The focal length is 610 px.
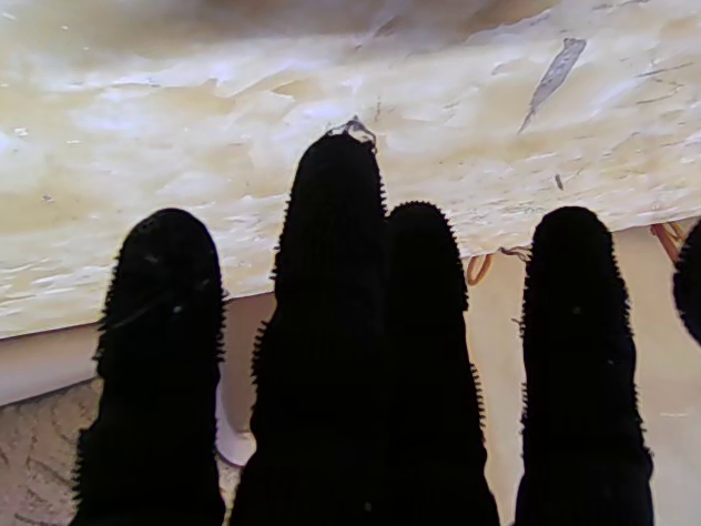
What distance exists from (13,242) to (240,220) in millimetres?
87

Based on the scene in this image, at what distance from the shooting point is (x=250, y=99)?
0.596ft

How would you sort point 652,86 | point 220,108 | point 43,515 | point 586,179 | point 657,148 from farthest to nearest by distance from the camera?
1. point 43,515
2. point 586,179
3. point 657,148
4. point 652,86
5. point 220,108

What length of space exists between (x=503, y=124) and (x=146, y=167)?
0.13 metres

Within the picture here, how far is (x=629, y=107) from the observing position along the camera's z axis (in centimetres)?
22.7

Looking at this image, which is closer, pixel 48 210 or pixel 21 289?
pixel 48 210

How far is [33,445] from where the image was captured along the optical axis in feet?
1.27

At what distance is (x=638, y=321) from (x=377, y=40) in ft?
1.22

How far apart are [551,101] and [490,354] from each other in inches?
10.10

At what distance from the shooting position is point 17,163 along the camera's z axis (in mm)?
201

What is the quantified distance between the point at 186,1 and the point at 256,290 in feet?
0.99

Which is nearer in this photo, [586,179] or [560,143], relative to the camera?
[560,143]

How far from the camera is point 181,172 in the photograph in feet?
0.74

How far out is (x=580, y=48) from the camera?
0.18m

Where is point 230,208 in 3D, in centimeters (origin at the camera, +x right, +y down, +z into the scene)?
(-5.0, -2.4, 27.0)

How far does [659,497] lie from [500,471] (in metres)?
0.11

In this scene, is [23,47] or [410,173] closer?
[23,47]

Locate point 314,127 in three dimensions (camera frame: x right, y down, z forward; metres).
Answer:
(-0.011, -0.045, 0.204)

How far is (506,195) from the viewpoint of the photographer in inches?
12.60

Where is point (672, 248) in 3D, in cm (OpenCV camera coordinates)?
(26.6, -1.2, 46.5)

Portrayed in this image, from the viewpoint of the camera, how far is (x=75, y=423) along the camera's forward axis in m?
0.39

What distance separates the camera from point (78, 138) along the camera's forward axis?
0.627ft

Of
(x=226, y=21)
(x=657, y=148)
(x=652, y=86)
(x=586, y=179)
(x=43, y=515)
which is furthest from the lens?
(x=43, y=515)
